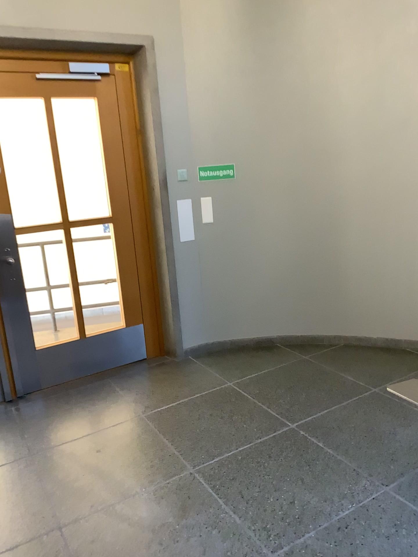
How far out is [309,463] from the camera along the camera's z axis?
242cm

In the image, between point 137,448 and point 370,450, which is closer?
point 370,450

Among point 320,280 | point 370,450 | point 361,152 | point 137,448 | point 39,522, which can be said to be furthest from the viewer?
point 320,280

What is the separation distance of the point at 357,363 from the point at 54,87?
117 inches

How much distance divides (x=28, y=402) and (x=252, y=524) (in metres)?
1.93

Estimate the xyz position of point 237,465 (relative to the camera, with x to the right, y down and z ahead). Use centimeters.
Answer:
(15, 101, 243)

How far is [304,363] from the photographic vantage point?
11.8 feet

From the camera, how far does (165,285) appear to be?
3.76 meters

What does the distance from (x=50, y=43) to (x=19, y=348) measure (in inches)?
81.9

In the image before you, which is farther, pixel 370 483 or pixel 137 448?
pixel 137 448

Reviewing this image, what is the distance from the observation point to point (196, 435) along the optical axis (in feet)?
8.97

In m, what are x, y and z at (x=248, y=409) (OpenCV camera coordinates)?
(0.26, 0.88, 2.99)

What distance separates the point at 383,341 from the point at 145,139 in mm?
2503

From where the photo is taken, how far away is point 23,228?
3.26m

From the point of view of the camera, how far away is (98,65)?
10.8 feet

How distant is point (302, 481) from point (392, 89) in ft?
8.95

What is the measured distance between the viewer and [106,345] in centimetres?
369

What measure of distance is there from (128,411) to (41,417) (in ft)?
1.89

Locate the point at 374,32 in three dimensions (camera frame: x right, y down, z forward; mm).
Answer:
(1195, -1723, 3328)

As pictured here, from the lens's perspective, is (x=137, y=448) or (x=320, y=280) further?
(x=320, y=280)

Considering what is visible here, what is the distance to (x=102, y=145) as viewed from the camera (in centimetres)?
343

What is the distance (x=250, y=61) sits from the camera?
352 centimetres

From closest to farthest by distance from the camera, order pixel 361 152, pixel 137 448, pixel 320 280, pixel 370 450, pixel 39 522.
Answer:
pixel 39 522 < pixel 370 450 < pixel 137 448 < pixel 361 152 < pixel 320 280
